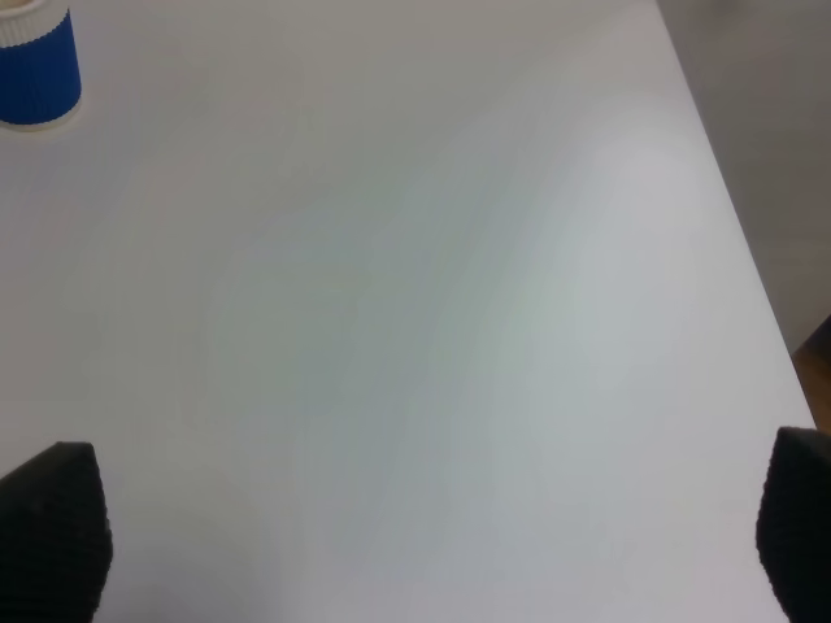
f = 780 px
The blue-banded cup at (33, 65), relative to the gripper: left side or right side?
left
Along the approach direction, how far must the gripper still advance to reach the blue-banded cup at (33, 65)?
11.6 in
